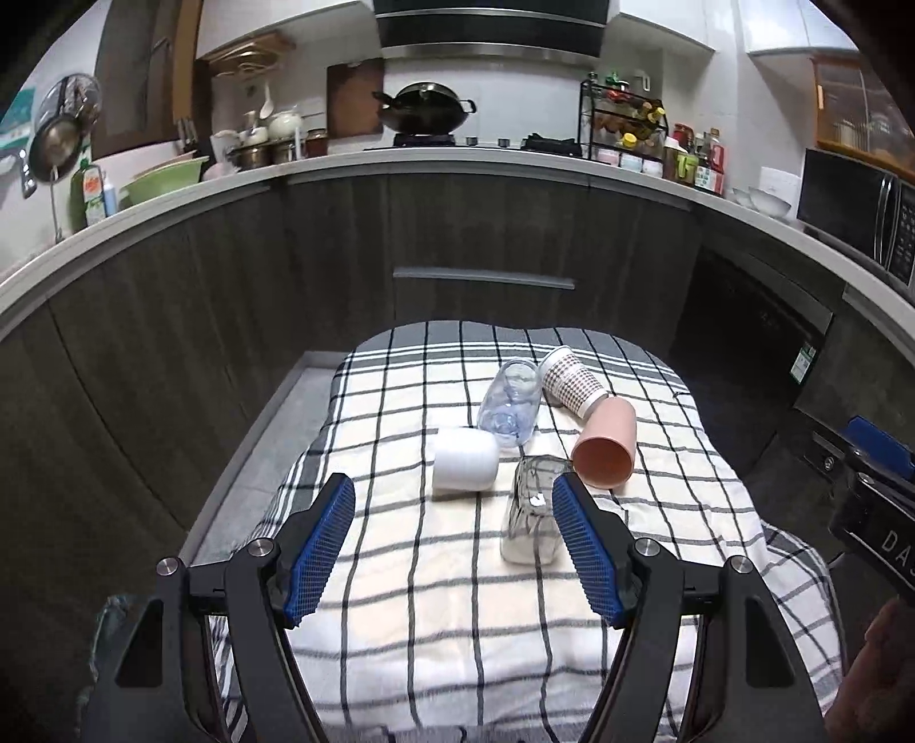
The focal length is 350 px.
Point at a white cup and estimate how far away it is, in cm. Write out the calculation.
Location: (465, 462)
Opposite edges: (433, 461), (498, 464)
Size in the image = sqrt((498 - 433)^2 + (464 - 461)^2) = 65 px
Actual size ≈ 6.4 cm
Depth = focal length * actual size / size in the image = 350 * 6.4 / 65 = 34.5 cm
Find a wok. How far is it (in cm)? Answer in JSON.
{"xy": [426, 109], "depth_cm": 88.2}
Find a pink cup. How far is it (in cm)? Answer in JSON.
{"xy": [607, 452], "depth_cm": 37.3}
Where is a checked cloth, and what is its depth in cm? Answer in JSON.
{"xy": [435, 600], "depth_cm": 27.1}
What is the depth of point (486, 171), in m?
0.867
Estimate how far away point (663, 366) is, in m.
0.580
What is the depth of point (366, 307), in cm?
117.8
